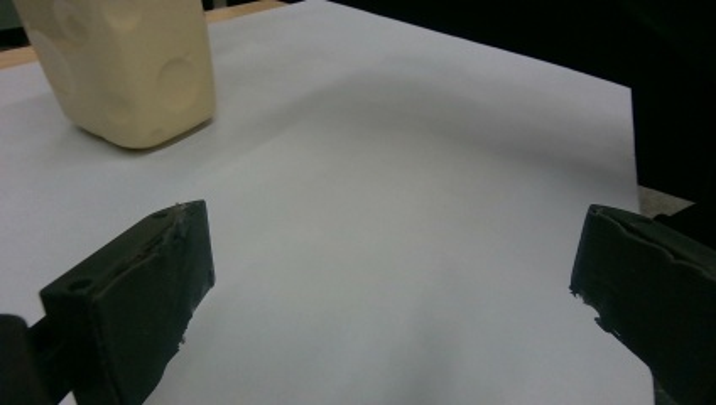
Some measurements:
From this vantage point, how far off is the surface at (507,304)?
Approximately 18.9 centimetres
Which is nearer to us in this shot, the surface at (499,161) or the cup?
The cup
